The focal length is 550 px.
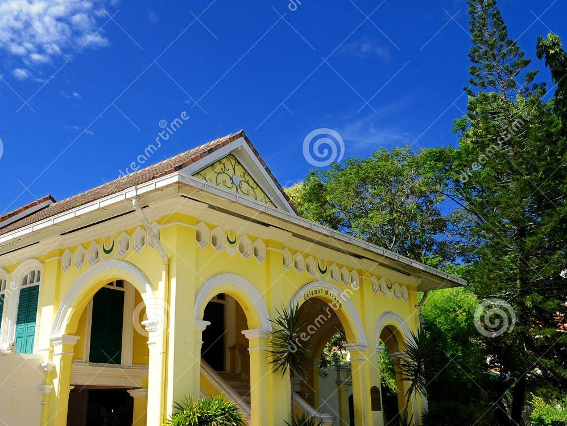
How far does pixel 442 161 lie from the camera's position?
2609cm

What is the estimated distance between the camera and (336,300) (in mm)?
11963

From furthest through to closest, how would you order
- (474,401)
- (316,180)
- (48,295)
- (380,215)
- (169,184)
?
1. (316,180)
2. (380,215)
3. (474,401)
4. (48,295)
5. (169,184)

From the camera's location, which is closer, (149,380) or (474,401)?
(149,380)

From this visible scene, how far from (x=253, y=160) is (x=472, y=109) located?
14.3 metres

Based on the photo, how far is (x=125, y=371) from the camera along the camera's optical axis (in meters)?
11.2

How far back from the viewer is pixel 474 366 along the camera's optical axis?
17426 mm

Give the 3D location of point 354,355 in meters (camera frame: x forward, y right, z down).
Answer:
(12.08, 1.55, 3.13)

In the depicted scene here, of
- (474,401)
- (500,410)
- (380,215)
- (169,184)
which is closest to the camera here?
(169,184)

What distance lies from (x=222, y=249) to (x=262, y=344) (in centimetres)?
186

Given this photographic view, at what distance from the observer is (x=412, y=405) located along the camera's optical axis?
44.0 feet

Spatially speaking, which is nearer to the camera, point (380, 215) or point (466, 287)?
point (466, 287)

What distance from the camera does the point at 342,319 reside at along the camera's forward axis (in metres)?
12.2

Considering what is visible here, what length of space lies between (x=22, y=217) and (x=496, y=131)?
56.1 feet

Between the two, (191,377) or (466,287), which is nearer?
(191,377)

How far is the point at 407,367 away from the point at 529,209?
9518mm

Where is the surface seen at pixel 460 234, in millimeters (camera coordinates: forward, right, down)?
(25554, 7958, 1030)

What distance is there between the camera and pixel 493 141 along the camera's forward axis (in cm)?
2156

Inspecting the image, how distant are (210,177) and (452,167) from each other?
17.1 metres

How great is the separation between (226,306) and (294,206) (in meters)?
3.25

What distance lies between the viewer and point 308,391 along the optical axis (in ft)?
48.1

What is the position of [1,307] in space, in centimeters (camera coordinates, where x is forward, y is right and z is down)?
(1129, -609, 203)

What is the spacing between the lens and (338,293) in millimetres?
12015
